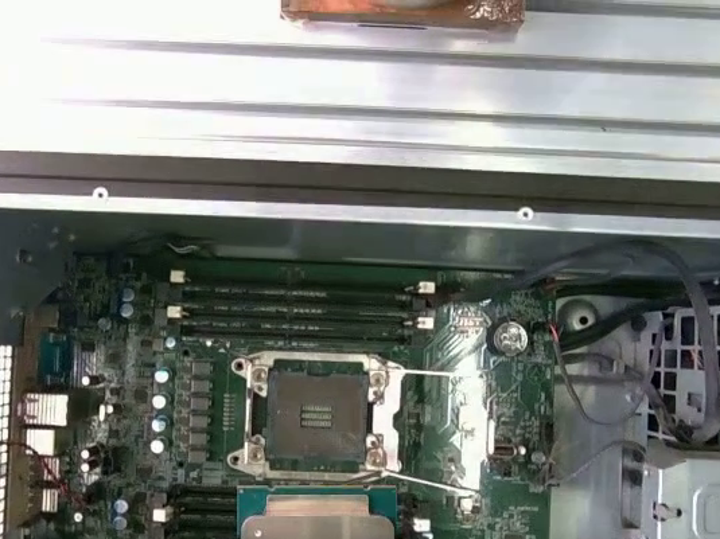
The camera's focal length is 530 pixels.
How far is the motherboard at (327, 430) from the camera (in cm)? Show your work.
Actual size ≈ 28.6 cm
Edges: (64, 429), (551, 432)
Apparent size = sqrt((551 - 64)^2 + (432 - 429)^2) = 487 px
Depth = focal length * actual size / apparent size = 530 * 28.6 / 487 = 31.1 cm
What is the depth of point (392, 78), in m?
0.344
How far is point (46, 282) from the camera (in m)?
0.260
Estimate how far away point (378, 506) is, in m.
0.152
